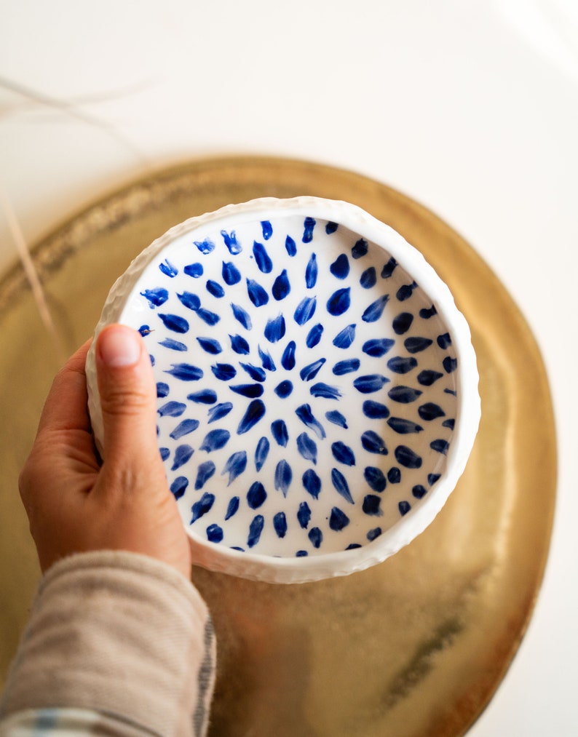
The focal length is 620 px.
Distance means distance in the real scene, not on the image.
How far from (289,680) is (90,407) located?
235mm

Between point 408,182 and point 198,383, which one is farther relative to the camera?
point 408,182

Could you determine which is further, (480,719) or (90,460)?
(480,719)

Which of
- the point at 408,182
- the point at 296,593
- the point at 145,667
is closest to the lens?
the point at 145,667

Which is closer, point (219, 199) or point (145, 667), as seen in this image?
point (145, 667)

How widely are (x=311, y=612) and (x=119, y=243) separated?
283 millimetres

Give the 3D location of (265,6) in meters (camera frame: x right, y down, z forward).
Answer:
(-0.02, -0.28, 0.49)

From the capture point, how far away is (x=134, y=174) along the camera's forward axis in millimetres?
466

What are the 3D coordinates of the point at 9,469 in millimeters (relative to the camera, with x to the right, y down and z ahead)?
(-188, 68, 419)

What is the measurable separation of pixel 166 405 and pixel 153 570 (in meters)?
0.08

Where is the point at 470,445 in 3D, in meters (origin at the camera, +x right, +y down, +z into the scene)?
(0.09, 0.04, 0.30)

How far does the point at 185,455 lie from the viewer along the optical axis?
309 millimetres

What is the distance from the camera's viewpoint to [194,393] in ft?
1.01

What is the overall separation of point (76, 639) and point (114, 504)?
0.18ft

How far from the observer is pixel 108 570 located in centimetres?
26

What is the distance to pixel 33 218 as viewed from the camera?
0.46 m

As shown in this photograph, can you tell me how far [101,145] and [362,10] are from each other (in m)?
0.23

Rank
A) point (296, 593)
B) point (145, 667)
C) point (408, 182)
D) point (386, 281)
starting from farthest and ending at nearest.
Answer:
point (408, 182) > point (296, 593) > point (386, 281) > point (145, 667)

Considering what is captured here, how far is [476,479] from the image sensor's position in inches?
16.7

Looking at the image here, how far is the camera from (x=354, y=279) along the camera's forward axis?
0.31 meters

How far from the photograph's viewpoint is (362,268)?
30 cm

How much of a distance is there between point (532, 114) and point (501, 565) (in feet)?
1.14

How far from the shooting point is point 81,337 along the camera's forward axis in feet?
1.41
